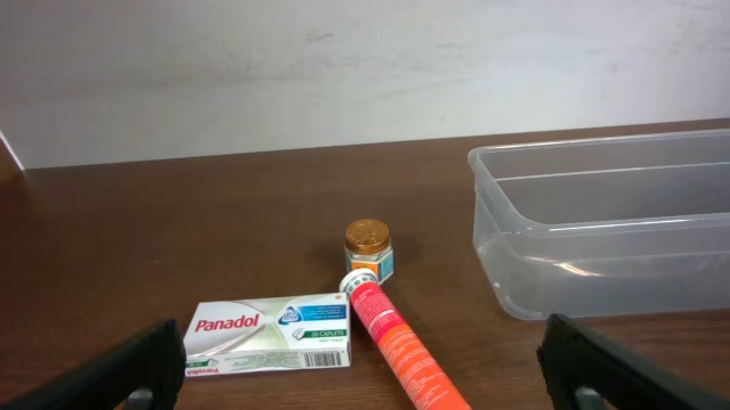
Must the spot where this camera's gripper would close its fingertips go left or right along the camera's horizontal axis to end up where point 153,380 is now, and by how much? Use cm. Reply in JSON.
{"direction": "left", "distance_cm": 4.6}

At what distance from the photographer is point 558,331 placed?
0.088 metres

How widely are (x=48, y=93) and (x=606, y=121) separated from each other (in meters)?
0.902

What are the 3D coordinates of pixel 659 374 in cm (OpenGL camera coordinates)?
(5.1, -2.9, -6.4)

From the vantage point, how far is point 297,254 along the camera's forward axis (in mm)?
387

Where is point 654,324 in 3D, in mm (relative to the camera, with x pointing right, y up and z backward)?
(224, -91, -284)

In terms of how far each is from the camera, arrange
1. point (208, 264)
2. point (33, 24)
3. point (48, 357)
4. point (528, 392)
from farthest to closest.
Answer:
point (33, 24), point (208, 264), point (48, 357), point (528, 392)

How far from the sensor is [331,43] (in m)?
0.545

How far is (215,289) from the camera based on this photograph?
13.77 inches

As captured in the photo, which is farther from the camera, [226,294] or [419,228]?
[419,228]

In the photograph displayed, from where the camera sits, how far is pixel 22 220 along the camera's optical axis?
486mm

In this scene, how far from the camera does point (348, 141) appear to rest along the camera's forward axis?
0.626m

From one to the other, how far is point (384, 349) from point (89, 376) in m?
0.214

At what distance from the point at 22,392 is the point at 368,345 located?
25.8cm

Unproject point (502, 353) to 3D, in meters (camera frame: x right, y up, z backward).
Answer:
(0.102, -0.109, -0.273)

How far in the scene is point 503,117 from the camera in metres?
0.613

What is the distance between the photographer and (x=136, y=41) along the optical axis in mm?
534

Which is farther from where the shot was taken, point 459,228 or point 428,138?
point 428,138

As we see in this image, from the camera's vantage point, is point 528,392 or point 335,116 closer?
point 528,392

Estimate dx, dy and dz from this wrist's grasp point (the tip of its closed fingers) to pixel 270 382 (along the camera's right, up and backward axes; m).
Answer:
(-0.066, -0.092, -0.168)

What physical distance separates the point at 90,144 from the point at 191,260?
387mm

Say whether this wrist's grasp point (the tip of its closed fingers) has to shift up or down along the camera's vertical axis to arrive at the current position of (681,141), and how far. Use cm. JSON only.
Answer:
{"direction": "up", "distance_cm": 9.4}

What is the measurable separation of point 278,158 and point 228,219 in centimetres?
17.4

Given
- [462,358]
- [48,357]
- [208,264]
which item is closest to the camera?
[462,358]

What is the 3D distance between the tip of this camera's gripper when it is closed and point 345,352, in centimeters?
17.7

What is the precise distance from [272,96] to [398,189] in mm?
261

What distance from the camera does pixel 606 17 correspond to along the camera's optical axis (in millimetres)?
539
